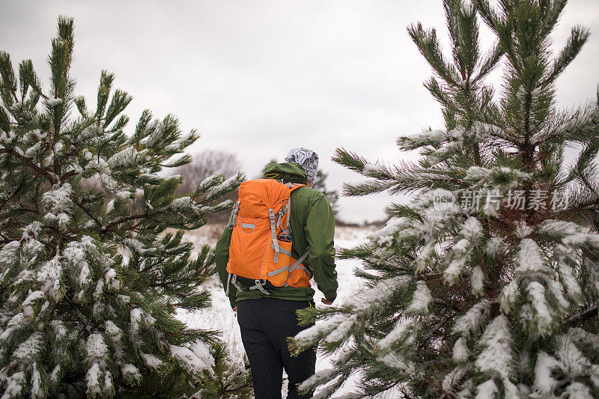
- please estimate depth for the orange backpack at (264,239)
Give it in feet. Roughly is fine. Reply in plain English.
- Depth: 6 feet.
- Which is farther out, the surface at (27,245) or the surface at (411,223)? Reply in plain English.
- I think the surface at (27,245).
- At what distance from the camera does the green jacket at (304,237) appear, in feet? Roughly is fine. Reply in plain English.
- Somewhere near 7 feet.
